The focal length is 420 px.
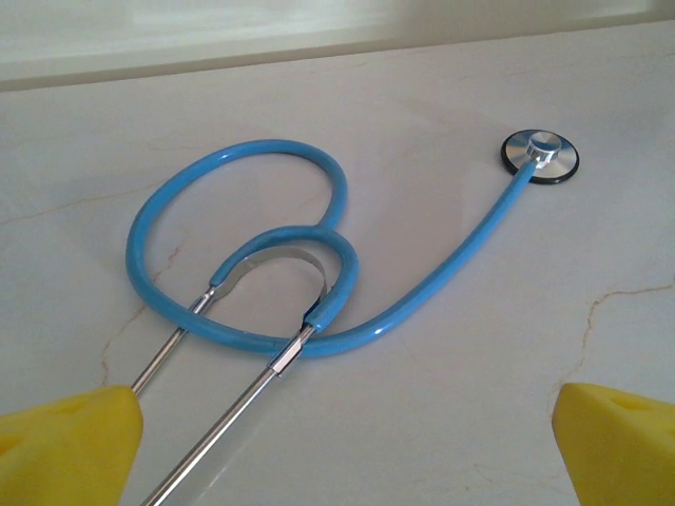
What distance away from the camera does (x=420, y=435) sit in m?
0.153

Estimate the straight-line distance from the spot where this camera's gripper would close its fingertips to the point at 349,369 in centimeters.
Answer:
8.0

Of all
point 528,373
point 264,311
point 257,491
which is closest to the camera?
point 257,491

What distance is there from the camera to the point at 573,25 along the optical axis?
1.380 ft

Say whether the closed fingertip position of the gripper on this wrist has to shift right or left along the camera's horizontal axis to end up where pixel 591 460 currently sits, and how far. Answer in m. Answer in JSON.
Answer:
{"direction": "right", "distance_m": 0.048}

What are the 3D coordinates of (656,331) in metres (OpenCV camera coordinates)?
(0.137, 0.034, 0.176)

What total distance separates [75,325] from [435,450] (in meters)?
0.168

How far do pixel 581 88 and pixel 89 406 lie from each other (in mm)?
371

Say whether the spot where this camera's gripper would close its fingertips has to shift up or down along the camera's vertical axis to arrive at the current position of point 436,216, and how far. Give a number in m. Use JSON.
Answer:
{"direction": "up", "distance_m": 0.055}

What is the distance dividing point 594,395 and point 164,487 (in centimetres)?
13.9

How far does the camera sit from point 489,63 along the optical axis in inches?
13.92

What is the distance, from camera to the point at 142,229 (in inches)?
8.82

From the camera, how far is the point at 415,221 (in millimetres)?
228

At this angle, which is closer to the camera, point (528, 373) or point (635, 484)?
point (635, 484)

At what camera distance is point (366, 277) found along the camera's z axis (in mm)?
204

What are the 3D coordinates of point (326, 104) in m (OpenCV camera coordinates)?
(-0.009, -0.114, 0.320)

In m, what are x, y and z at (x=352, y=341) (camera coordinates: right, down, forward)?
(0.006, 0.037, 0.175)

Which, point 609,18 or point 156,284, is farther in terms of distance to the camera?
point 609,18

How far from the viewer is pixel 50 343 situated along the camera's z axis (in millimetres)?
187

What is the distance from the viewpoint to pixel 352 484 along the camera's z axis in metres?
0.143

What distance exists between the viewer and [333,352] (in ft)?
0.571

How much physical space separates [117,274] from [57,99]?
236 millimetres

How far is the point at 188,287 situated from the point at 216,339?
4.0 cm

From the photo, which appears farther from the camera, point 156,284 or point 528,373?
point 156,284

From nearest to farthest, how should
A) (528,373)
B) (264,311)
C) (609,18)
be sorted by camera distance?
(528,373) < (264,311) < (609,18)

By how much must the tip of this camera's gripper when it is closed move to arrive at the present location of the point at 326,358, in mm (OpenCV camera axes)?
(-7, 10, 82)

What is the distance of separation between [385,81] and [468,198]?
15.4 centimetres
